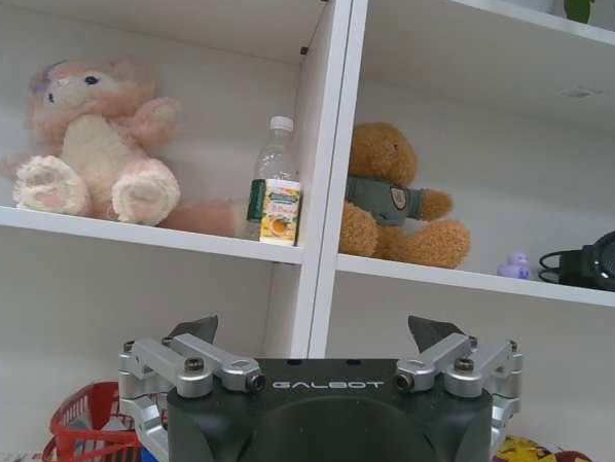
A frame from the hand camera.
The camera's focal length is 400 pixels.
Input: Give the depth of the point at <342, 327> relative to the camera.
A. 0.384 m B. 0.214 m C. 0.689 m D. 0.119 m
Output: C
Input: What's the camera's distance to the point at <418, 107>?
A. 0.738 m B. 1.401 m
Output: A
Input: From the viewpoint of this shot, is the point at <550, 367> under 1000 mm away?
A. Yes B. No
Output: A
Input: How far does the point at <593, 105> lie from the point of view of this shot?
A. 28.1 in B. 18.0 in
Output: A
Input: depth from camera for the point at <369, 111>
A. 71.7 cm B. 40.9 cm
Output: A
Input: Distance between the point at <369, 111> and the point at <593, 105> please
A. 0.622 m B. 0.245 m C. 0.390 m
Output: C
